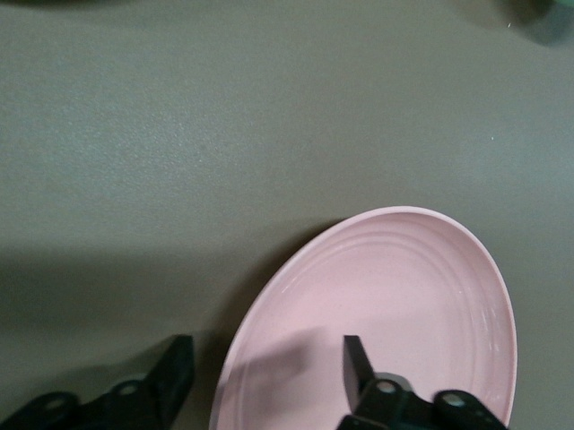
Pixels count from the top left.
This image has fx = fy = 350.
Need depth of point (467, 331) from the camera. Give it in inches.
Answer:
8.8
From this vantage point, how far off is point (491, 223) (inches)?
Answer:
9.6
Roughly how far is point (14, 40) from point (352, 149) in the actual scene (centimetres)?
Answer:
15.1
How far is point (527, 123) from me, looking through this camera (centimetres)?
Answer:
26.1
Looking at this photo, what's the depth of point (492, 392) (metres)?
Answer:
0.223
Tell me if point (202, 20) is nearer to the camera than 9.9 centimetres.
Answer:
Nope.
